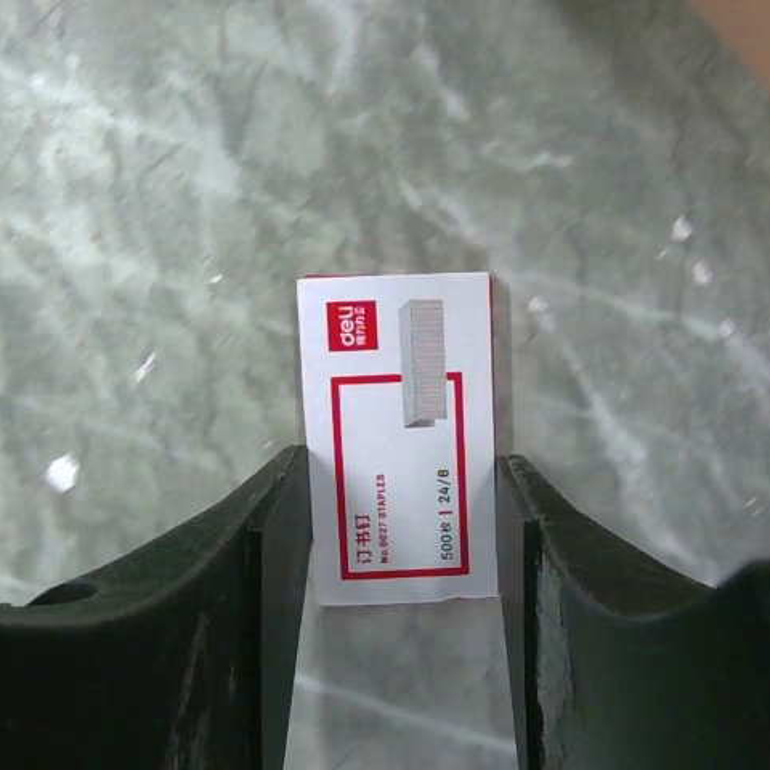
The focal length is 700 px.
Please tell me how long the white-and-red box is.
Maybe 6.7 centimetres.
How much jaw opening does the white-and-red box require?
3.8 centimetres wide.
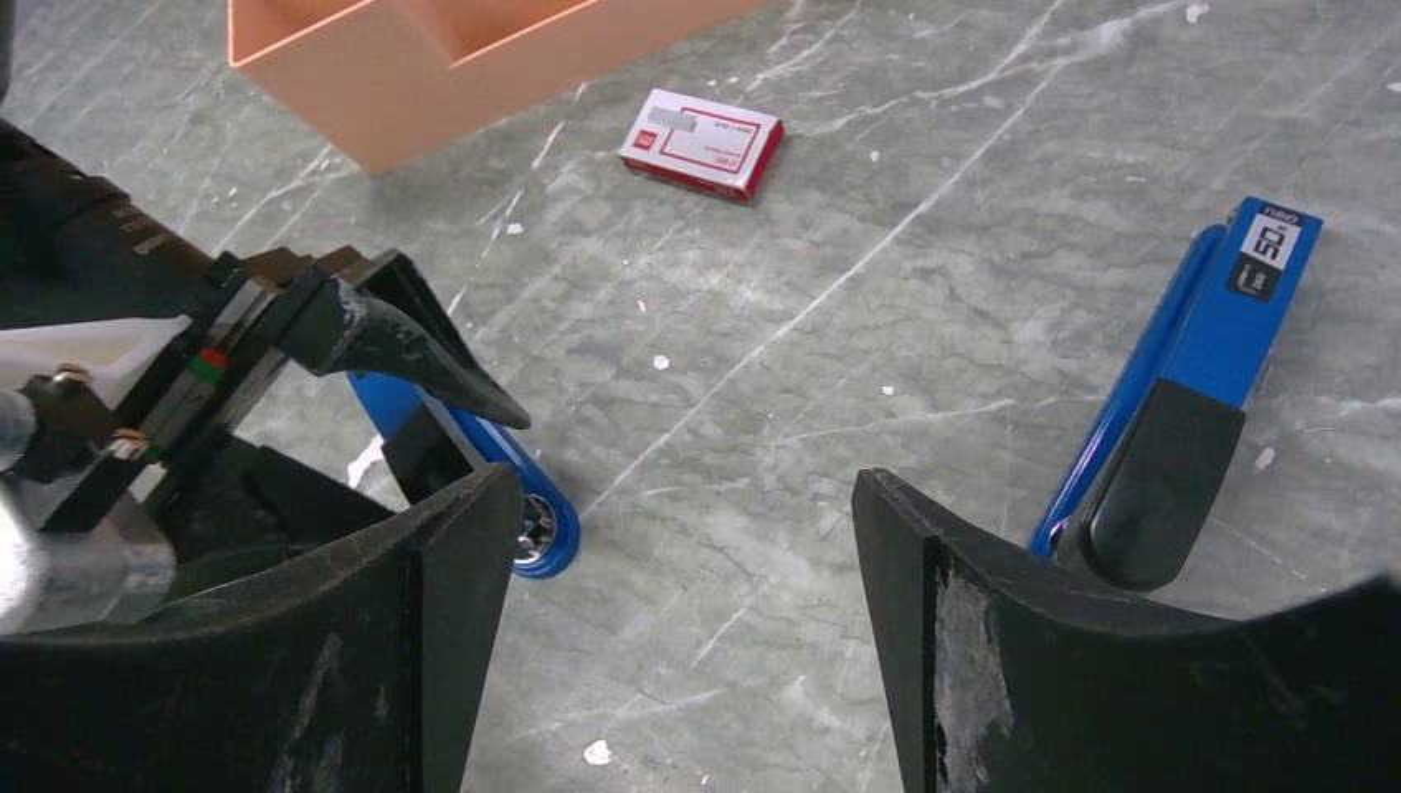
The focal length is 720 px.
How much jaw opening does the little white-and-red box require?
4.2 centimetres wide.
